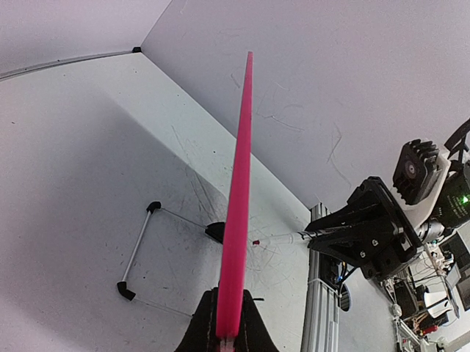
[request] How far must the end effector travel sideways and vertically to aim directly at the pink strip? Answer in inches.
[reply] Just 0.0 inches right and 1.2 inches up.
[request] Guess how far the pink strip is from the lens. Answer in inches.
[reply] Somewhere near 2.6 inches.
